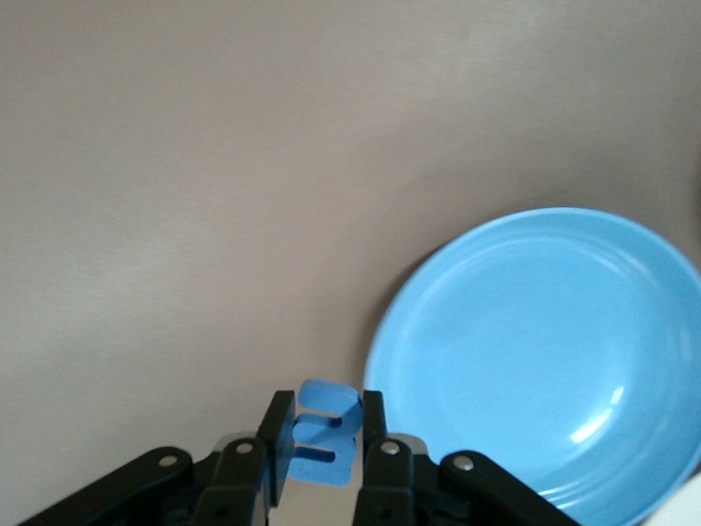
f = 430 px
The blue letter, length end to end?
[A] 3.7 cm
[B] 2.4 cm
A
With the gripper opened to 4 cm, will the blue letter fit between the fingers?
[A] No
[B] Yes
B
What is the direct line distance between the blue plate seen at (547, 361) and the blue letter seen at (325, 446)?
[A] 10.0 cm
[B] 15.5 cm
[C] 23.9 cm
B
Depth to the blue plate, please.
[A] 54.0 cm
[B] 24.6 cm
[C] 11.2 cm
B
